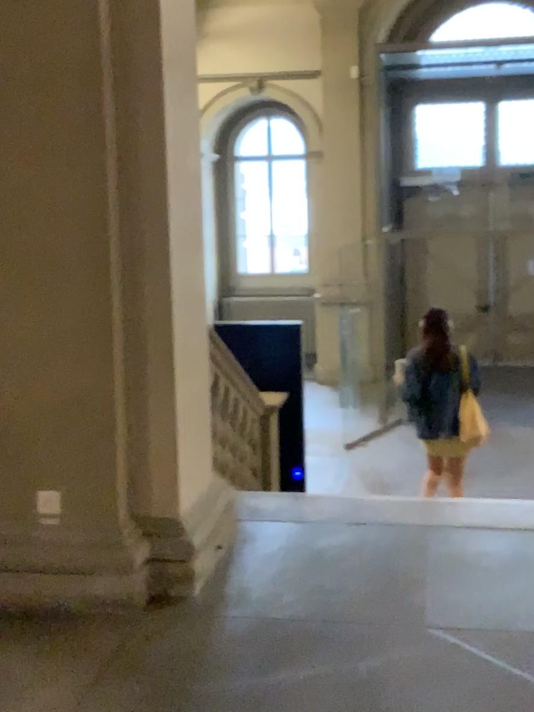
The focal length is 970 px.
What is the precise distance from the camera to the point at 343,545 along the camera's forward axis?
13.9 feet

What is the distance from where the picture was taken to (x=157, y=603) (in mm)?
3682

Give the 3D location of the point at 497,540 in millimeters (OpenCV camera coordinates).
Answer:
(997, 792, 4261)

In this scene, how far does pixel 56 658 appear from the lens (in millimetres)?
3294

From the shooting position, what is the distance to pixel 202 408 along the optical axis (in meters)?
3.93

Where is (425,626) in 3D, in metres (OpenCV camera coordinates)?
(0.54, 0.93, 3.42)

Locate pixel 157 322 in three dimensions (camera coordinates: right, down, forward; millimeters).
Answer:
(-414, -129, 3673)

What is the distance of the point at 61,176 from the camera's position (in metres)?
3.51

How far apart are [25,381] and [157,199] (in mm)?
841

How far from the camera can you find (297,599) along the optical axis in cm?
368

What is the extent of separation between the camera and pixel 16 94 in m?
3.50

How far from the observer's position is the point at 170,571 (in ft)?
12.3

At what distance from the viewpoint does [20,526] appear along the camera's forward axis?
3.75m

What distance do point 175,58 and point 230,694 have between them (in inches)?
86.8
